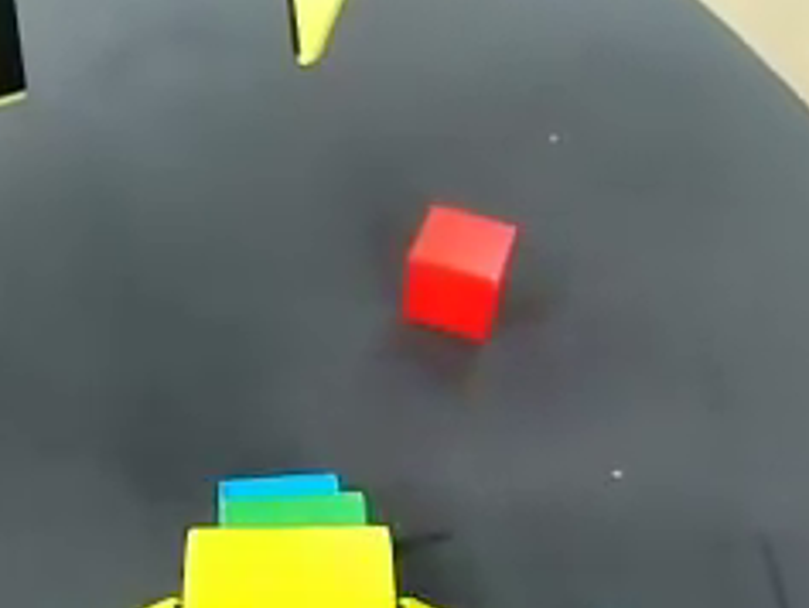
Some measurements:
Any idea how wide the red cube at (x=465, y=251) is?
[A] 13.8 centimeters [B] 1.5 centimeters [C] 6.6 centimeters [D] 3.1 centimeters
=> D
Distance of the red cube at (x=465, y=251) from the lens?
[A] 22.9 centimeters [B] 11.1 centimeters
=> A
